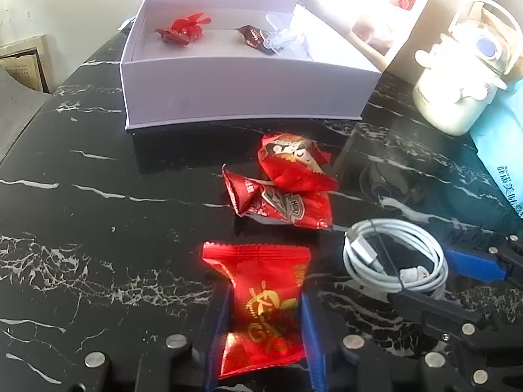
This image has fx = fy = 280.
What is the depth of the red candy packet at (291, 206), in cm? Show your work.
Actual size: about 6.6 cm
Edge pixels: (227, 189), (331, 217)
Size in the image = sqrt((331 - 227)^2 + (217 - 189)^2) = 108 px
Distance = focal length * actual size / size in the image = 280 * 6.6 / 108 = 17.1 cm
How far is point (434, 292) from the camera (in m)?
0.155
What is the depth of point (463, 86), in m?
0.225
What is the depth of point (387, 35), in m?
0.252
